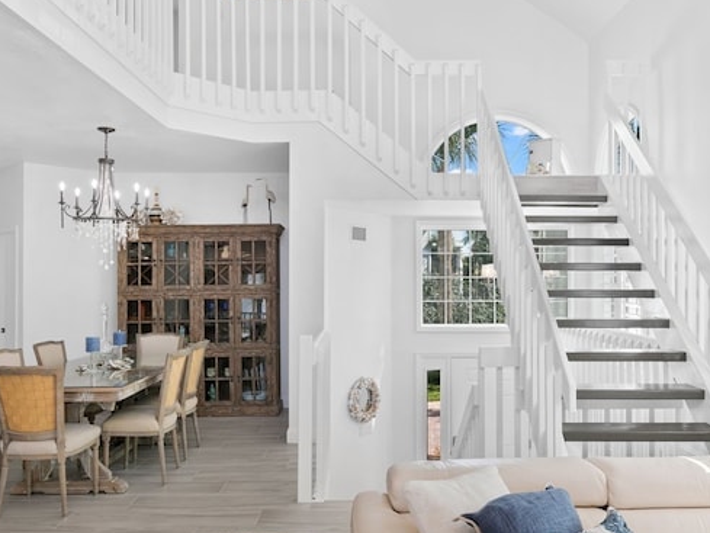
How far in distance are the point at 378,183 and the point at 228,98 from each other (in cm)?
156

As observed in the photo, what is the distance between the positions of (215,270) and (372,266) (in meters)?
2.26

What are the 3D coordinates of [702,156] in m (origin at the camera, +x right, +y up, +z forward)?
(2.53, 0.80, 4.98)

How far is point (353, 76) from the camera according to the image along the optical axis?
25.8ft

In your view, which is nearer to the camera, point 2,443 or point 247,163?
point 2,443

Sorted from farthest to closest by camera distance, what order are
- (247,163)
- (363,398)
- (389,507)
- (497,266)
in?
(247,163)
(363,398)
(497,266)
(389,507)

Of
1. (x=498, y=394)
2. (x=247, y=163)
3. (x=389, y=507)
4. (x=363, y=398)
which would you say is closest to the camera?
(x=389, y=507)

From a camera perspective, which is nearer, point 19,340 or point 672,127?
point 672,127

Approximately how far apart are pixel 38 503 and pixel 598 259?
5449 mm

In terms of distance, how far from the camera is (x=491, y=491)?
92.6 inches

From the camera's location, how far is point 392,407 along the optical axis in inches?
268

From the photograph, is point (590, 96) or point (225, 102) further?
point (590, 96)

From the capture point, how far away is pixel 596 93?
7.69m

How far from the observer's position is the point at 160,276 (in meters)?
7.75

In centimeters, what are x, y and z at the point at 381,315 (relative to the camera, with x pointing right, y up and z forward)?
(25, -47, 655)

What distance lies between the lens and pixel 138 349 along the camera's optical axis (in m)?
6.59

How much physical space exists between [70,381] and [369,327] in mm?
2571

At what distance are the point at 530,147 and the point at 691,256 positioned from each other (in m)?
3.52

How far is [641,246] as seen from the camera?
16.3 ft

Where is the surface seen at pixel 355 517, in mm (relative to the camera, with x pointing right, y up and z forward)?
(0, -930, 2515)

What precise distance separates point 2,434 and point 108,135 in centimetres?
290

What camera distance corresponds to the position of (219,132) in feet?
20.2

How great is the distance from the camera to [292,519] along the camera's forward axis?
419cm
